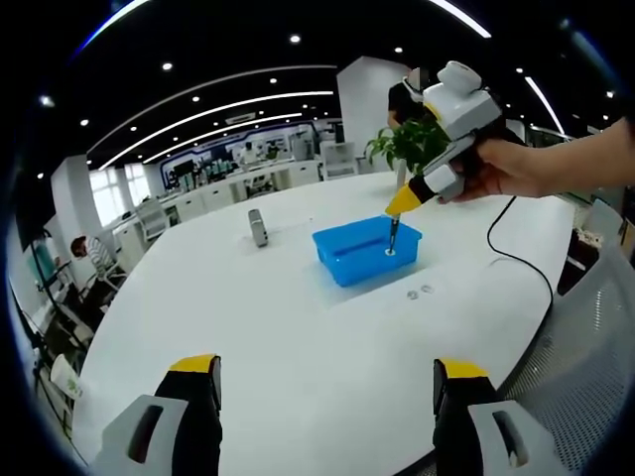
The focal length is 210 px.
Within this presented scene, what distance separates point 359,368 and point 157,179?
6.867 meters

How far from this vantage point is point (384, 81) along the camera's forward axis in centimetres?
210.3

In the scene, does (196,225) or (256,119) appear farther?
(256,119)

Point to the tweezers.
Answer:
(393, 233)

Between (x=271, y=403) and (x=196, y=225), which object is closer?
(x=271, y=403)

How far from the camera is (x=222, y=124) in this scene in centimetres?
411.3

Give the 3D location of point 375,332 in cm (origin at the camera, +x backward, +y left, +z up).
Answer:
(-24.3, -5.7, -9.3)

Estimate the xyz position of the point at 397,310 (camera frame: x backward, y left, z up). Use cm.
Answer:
(-26.8, -9.3, -7.2)

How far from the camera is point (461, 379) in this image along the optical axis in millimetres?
69

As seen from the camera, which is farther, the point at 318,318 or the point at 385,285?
the point at 385,285

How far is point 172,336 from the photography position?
0.843 feet

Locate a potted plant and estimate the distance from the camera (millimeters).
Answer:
(407, 143), 611 millimeters

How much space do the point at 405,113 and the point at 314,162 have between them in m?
1.587

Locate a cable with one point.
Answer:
[517,258]

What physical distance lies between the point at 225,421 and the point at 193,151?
6.130 metres

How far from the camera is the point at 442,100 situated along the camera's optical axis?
13.7cm

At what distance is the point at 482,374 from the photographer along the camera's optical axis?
68 mm

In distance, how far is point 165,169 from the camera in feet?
13.651

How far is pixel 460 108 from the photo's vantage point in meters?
0.129

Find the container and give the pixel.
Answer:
(348, 258)

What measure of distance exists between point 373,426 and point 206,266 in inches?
18.81
